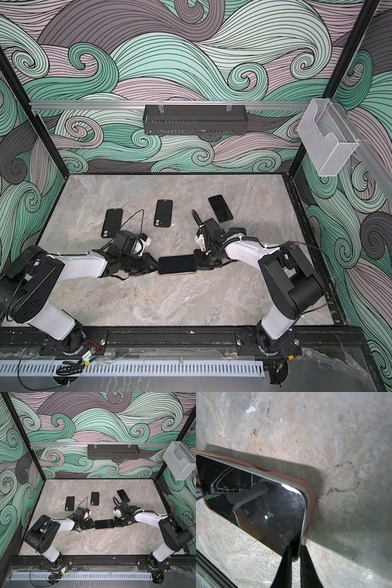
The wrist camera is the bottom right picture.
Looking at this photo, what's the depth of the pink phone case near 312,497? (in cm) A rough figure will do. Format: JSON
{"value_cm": 9}

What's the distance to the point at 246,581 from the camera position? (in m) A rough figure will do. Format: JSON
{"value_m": 0.20}

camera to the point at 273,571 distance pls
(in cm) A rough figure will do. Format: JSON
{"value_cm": 15}

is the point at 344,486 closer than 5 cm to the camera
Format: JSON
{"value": false}

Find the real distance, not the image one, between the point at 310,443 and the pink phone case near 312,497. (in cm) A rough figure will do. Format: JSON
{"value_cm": 4}

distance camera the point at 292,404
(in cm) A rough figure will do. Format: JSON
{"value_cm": 8}

